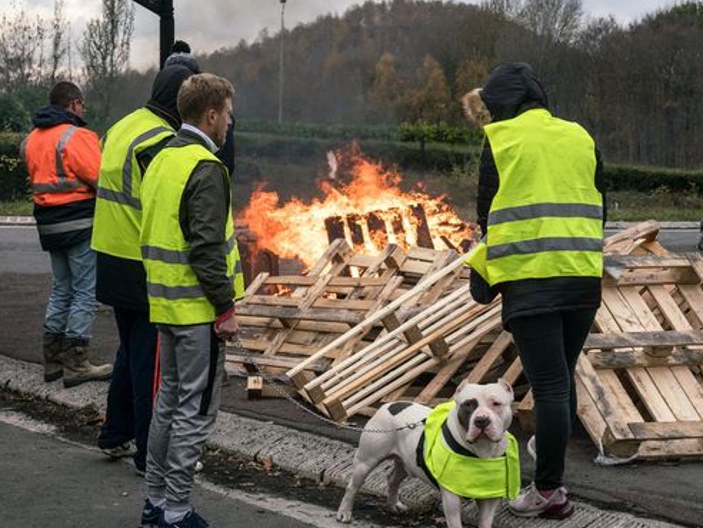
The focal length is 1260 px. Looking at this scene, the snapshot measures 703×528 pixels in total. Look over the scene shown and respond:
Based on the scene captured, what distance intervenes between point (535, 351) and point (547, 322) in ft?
0.43

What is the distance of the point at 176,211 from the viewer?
487 centimetres

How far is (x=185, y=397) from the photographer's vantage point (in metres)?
4.99

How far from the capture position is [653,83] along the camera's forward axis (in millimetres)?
37156

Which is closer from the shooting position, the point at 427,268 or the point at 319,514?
the point at 319,514

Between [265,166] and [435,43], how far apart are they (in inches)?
265

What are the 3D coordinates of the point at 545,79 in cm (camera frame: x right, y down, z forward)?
(439, -420, 2901)

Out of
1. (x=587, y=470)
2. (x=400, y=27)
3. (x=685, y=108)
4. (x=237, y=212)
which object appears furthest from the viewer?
(x=685, y=108)

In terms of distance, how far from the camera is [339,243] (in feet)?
29.2

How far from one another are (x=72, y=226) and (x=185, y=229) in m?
2.92

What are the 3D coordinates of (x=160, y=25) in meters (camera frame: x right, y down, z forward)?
(-1.24, -1.55, 8.10)

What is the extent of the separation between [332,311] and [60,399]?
1849 mm

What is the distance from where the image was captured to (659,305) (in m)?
7.12

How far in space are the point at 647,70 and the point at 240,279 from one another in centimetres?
3346

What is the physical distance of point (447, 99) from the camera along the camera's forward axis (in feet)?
62.4

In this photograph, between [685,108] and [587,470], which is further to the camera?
[685,108]

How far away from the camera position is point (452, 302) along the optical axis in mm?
7200

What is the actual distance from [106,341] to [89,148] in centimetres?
206

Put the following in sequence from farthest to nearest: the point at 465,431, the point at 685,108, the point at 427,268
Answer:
the point at 685,108
the point at 427,268
the point at 465,431

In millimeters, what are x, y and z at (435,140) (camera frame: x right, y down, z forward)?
(1131, -1673, 17259)

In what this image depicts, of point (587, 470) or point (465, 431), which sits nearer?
point (465, 431)

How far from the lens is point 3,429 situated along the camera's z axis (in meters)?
6.80

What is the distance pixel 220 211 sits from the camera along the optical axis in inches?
191
